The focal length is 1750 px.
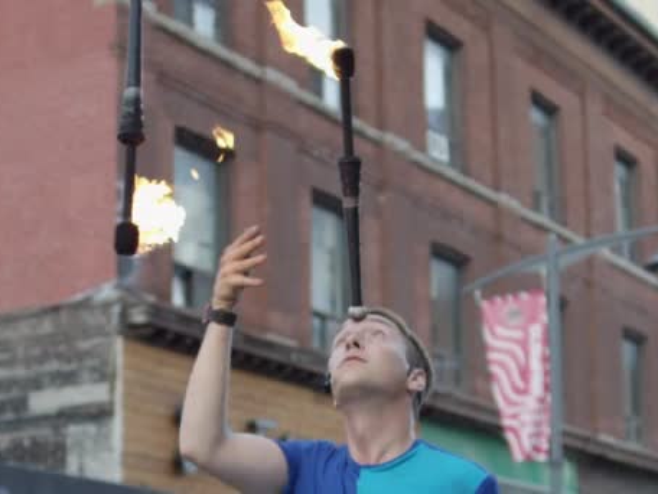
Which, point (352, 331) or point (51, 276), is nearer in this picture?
point (352, 331)

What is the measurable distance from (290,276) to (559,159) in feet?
32.9

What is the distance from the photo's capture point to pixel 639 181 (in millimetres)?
35895

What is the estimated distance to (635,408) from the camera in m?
35.0

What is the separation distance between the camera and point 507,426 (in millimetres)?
23821

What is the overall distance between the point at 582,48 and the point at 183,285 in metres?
14.5

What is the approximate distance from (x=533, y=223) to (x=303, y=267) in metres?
7.93

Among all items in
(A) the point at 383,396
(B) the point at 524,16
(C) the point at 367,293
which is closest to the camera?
(A) the point at 383,396

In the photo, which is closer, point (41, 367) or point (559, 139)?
point (41, 367)

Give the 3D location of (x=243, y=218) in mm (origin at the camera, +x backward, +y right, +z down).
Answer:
(-23023, -1128, -370)

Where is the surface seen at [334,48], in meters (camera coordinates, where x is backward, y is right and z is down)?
(-5.23, 0.02, -0.59)

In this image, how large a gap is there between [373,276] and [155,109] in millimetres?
5634

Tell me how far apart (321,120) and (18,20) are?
4.96 m

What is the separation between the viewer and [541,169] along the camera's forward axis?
32.1m

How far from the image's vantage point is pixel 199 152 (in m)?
22.3

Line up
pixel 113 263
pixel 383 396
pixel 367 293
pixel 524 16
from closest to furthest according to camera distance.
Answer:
pixel 383 396, pixel 113 263, pixel 367 293, pixel 524 16

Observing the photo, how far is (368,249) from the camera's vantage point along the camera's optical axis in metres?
25.7

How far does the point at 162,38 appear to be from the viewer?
70.9 ft

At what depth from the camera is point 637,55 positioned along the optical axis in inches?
1411

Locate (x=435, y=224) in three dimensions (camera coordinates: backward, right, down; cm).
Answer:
(-2771, 168, -35)

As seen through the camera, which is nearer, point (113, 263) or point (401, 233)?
point (113, 263)

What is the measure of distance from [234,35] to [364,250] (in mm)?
3884

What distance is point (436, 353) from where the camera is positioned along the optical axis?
2751 cm
